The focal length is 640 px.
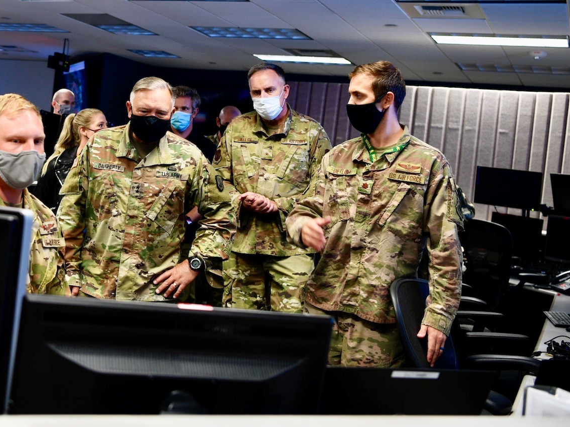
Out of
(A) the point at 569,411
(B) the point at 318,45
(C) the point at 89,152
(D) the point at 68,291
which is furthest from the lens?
(B) the point at 318,45

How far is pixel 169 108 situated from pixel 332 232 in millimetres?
828

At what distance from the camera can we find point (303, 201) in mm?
2460

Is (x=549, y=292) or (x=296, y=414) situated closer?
(x=296, y=414)

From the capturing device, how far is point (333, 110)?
9.89m

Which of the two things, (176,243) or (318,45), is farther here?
(318,45)

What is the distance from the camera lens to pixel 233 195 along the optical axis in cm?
317

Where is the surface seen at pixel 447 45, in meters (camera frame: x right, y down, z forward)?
(1.79, -1.85, 7.09)

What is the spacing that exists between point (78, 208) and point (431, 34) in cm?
511

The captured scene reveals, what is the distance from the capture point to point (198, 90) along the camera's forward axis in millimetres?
11295

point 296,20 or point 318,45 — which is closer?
point 296,20

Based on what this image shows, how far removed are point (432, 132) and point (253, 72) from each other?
6.26m

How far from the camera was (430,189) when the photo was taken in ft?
7.49

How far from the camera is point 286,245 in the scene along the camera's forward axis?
317 centimetres

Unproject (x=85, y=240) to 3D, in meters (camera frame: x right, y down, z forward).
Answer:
(-0.78, 0.10, 2.51)

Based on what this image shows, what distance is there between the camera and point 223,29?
7.71m

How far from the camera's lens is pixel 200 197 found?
2.59 meters

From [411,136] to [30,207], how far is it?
1382mm

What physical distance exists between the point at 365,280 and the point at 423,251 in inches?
11.7

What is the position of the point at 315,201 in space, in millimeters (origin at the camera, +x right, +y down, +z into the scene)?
(114, -44, 2445)

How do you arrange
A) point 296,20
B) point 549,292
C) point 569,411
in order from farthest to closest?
point 296,20, point 549,292, point 569,411

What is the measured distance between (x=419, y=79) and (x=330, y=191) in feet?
24.9

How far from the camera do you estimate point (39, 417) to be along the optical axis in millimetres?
836
